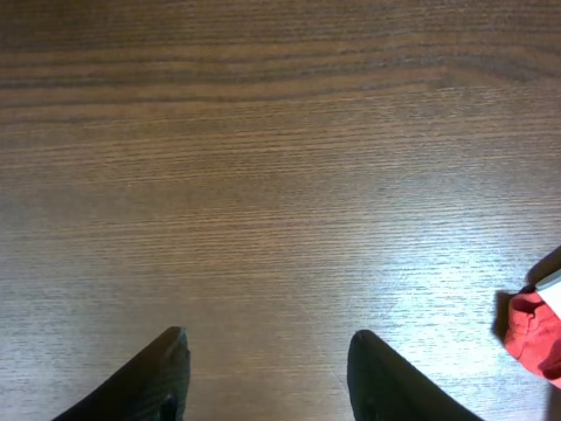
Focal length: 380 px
measured distance point <424, 322> to point <175, 226> (millimetres) = 168
camera proximity point <361, 313> vs point <229, 102> = point <229, 102>
point <424, 322> distance from lens (millimetres) = 246
direct distance point <361, 313>–point <168, 194> (millimetres) = 141
point <168, 194> observed depth (millimetres) = 220
